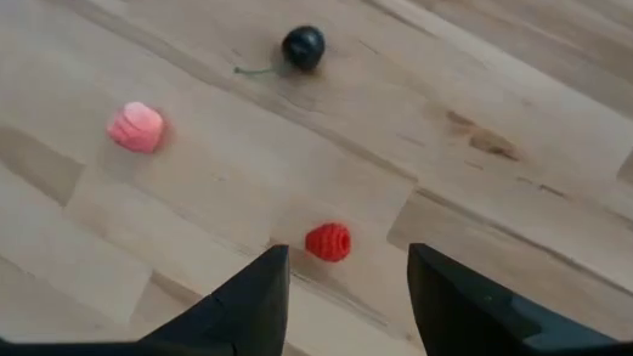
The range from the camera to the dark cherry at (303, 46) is 8.7 in.
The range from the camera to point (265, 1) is 9.5 in.
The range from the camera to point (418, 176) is 9.4 in.
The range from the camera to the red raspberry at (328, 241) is 9.0 in.
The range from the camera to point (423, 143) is 9.4 in.
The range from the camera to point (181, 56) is 9.7 in.
